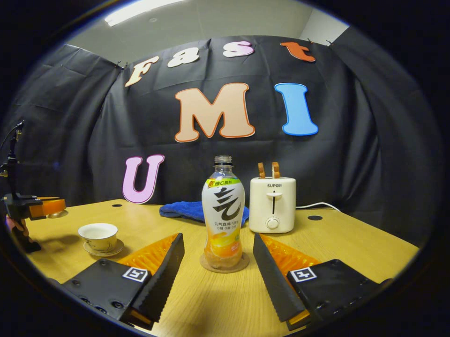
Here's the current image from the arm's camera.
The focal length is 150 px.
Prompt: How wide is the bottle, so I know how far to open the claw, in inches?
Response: 2.3 inches

